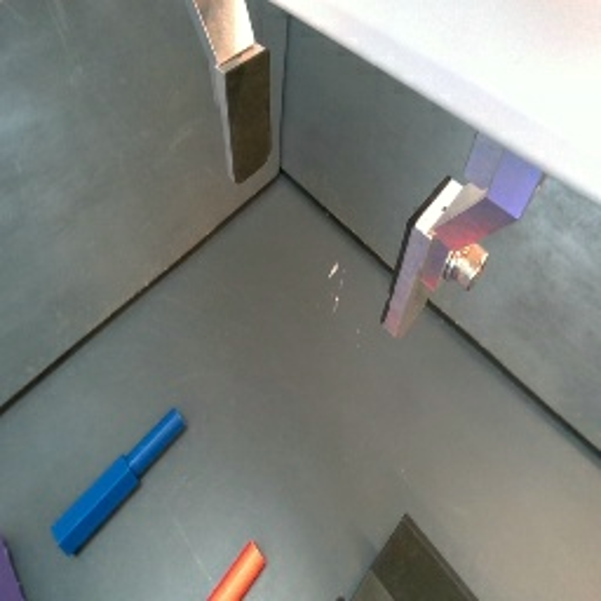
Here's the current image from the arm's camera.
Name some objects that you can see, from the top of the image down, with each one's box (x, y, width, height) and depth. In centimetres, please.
1. purple object: [465, 134, 77, 87], 9.0 cm
2. blue plastic peg: [52, 408, 133, 146], 26.5 cm
3. orange cylinder: [207, 542, 58, 59], 24.2 cm

